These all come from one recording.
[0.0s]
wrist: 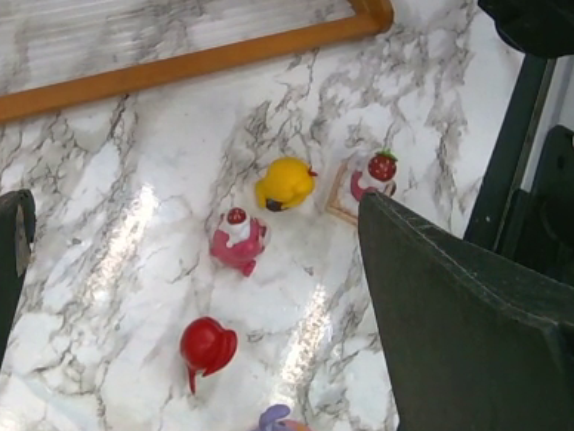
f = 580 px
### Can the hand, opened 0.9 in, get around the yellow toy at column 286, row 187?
No

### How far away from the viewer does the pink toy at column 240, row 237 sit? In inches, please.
15.9 in

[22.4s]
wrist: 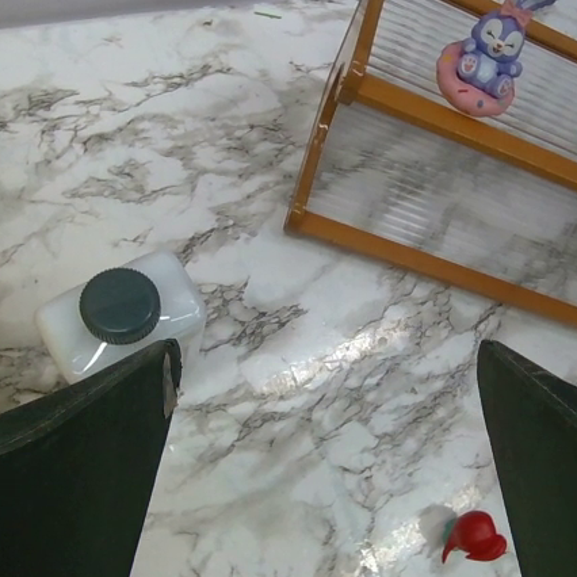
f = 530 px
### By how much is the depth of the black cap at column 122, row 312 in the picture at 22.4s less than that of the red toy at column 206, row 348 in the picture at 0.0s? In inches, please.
5.1 in

